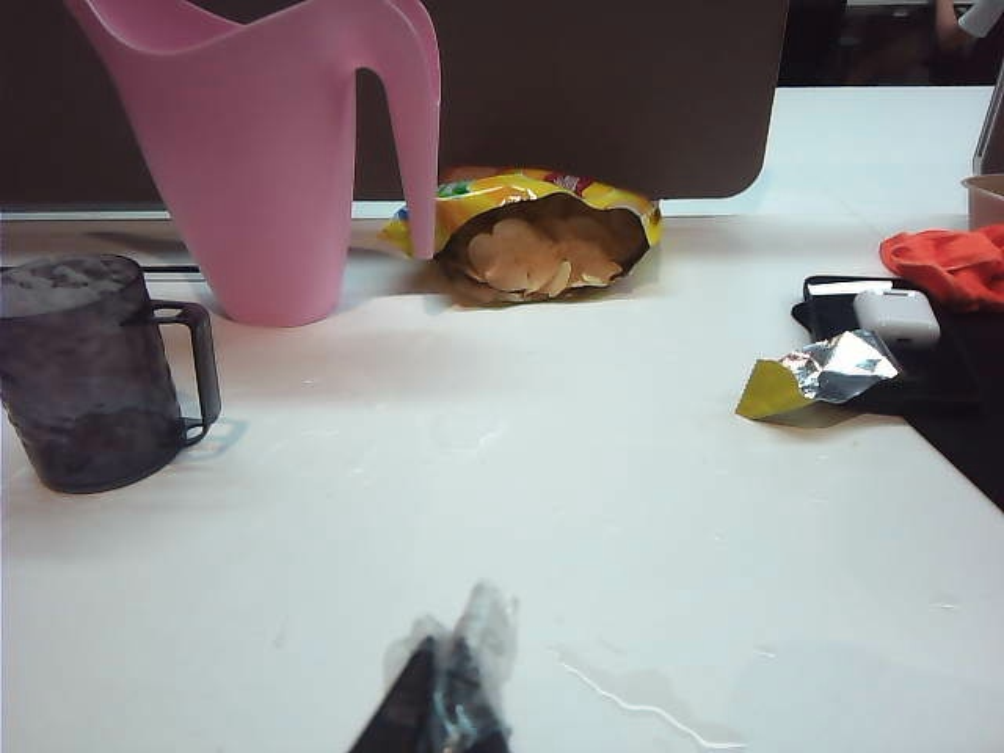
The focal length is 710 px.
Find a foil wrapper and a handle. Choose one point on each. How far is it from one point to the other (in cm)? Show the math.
Foil wrapper: pixel (835, 369), depth ≈ 39.5 cm
Handle: pixel (190, 314), depth ≈ 35.4 cm
Difference across the image ≈ 33.8 cm
Depth difference = 39.5 − 35.4 = 4.1 cm
Straight-line distance = √(difference across the image² + depth difference²) = √(33.8² + 4.1²) = 34.0 cm
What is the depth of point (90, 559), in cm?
31.6
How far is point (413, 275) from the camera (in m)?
0.594
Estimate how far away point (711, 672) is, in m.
0.263
